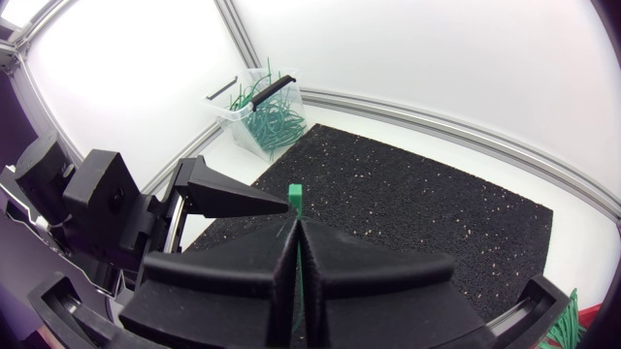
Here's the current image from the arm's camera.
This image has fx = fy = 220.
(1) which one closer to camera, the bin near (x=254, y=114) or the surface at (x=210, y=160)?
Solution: The bin near (x=254, y=114)
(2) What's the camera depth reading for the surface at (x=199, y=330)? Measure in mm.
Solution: 26 mm
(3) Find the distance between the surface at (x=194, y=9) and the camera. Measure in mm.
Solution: 550 mm
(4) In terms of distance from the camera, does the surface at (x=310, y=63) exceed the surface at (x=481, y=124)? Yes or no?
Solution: Yes
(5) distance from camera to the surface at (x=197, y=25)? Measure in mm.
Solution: 586 mm
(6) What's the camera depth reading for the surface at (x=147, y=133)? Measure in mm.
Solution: 606 mm
